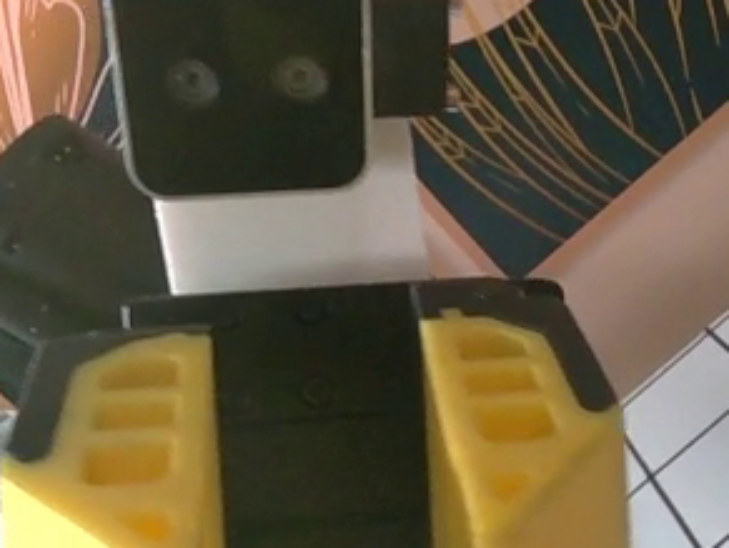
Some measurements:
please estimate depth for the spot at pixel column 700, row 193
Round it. 0.77 m from the camera.
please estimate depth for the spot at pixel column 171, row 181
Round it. 0.18 m from the camera.
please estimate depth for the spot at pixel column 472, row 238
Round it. 0.77 m from the camera.
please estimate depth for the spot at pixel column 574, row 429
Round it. 0.13 m from the camera.
